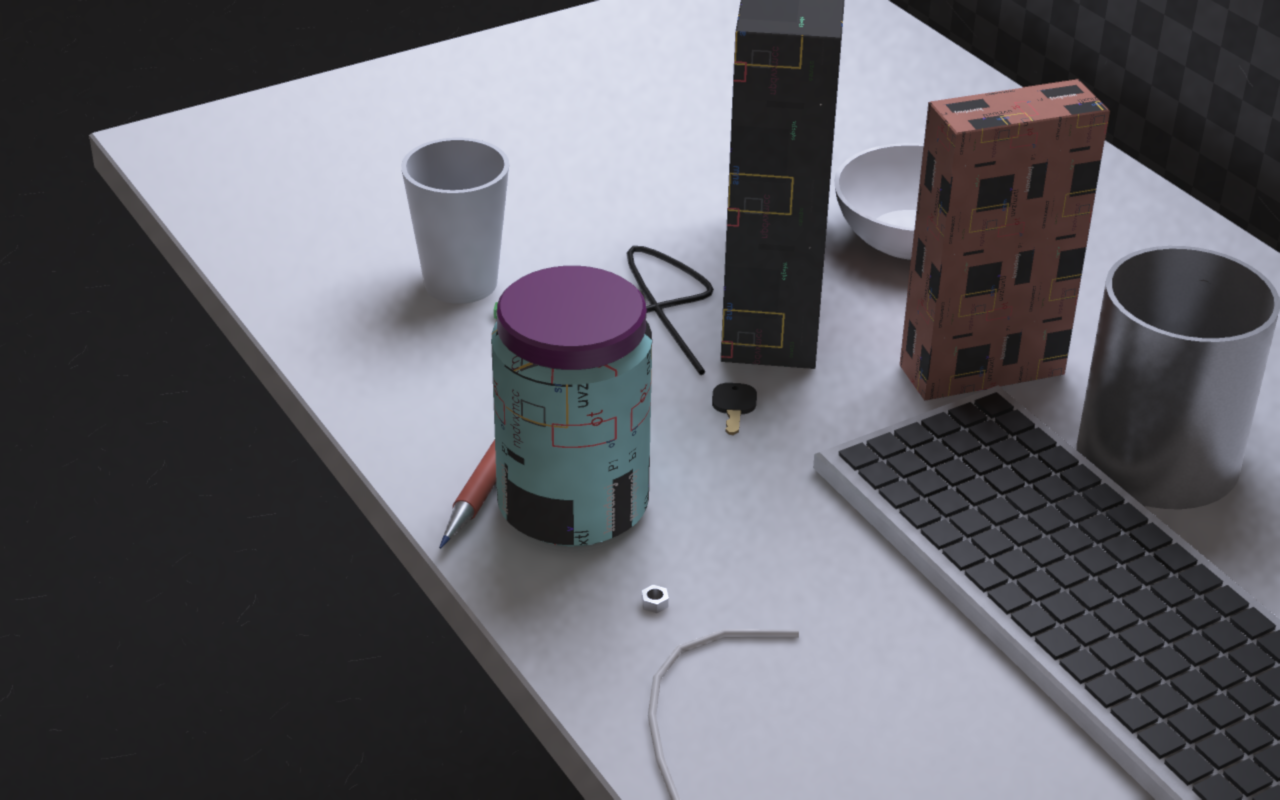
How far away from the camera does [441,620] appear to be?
2.099 metres

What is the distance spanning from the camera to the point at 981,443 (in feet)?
3.810

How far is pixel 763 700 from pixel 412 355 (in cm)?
34.8

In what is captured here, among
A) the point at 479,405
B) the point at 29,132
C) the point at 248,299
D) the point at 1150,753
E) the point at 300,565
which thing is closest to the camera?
the point at 1150,753

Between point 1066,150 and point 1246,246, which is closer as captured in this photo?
point 1066,150

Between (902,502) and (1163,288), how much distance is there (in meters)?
0.196

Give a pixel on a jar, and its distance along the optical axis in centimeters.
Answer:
(572, 404), 104.3 centimeters

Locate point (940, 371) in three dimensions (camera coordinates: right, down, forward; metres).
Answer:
(0.175, -0.017, 1.204)

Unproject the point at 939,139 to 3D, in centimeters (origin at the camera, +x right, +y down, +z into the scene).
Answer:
(16.3, -14.2, 112.9)

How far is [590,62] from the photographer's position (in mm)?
1544

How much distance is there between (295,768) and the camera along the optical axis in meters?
1.937

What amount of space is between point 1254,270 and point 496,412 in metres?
0.418

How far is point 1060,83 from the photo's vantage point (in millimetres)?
1152

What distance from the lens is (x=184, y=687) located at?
6.623 feet

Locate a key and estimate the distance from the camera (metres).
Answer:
(734, 403), 1.206 metres

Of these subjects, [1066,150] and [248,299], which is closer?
[1066,150]

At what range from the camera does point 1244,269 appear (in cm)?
112.9

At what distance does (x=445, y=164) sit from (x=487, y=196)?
5.9 centimetres

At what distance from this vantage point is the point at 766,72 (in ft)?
3.685
